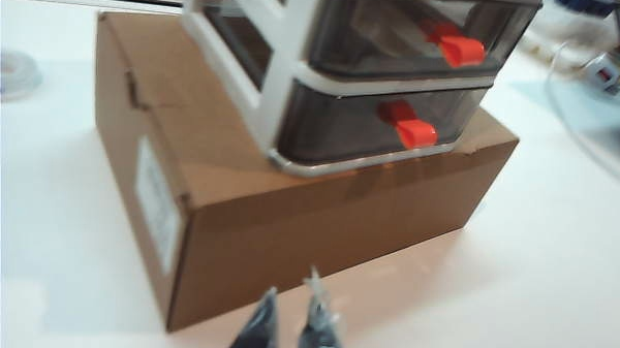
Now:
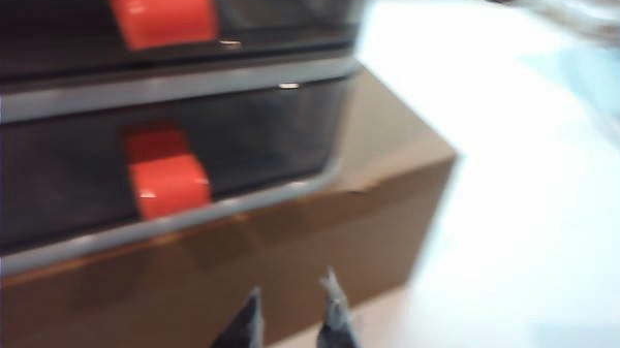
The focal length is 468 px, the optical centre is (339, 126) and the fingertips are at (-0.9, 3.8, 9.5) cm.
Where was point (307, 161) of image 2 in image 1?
[449, 132]
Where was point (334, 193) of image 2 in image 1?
[457, 153]
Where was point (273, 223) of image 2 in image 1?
[428, 166]
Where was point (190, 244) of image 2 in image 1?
[396, 170]
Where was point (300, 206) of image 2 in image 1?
[442, 158]
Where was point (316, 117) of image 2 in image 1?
[451, 107]
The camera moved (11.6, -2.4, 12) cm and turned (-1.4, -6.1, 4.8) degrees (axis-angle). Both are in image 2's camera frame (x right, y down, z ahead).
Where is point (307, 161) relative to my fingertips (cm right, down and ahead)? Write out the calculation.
Match in image 1: (449, 132)
Lens distortion: small
Without the rotation = (449, 132) rotated by (1.4, 6.1, -4.8) degrees = (503, 109)
Disparity in x = 503 - 307 = 196 px
Pixels from centre = 503 - 339 = 164 px
Depth = (focal length · move right - pixels from centre · move ahead) / disparity = (468 · 11.6 - 164 · 12) / 196 = (5428.8 - 1968) / 196 = 3460.8 / 196 = 17.7 cm
Right of the camera = (x - centre x) · depth / focal length = (307 - 339) · 17.7 / 468 = -1.2 cm
Down from the camera = (y - centre y) · depth / focal length = (161 - 126) · 17.7 / 468 = 1.3 cm
Offset = (right, down, depth) - fingertips = (-1.2, 1.3, 17.7) - (-0.9, 3.8, 9.5) = (-0.3, -2.5, 8.2) cm
Would the fingertips close on that exact spot? no
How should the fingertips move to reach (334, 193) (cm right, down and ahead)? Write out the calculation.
Match in image 1: (457, 153)
Lens distortion: small
Without the rotation = (457, 153) rotated by (1.4, 6.1, -4.8) degrees = (513, 130)
Disparity in x = 513 - 334 = 179 px
Pixels from centre = 513 - 339 = 174 px
Depth = (focal length · move right - pixels from centre · move ahead) / disparity = (468 · 11.6 - 174 · 12) / 179 = (5428.8 - 2088) / 179 = 3340.8 / 179 = 18.7 cm
Right of the camera = (x - centre x) · depth / focal length = (334 - 339) · 18.7 / 468 = -0.2 cm
Down from the camera = (y - centre y) · depth / focal length = (193 - 126) · 18.7 / 468 = 2.7 cm
Offset = (right, down, depth) - fingertips = (-0.2, 2.7, 18.7) - (-0.9, 3.8, 9.5) = (0.7, -1.1, 9.2) cm
Would the fingertips close on that exact spot? no
